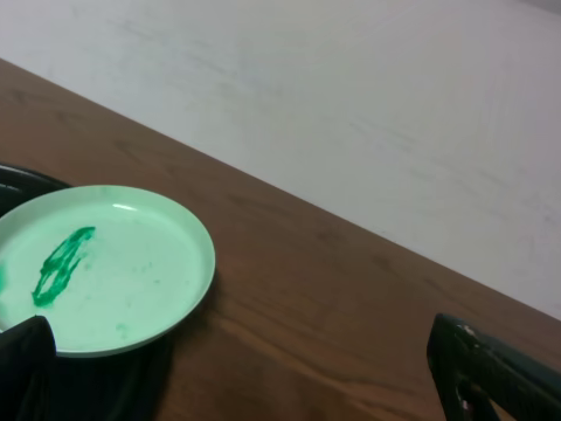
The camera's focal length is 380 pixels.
Q: How far off is the tray at (105, 387) from the hand's fingertips (cm)? Reply in plain English.
A: The tray at (105, 387) lies roughly 19.9 centimetres from the fingertips.
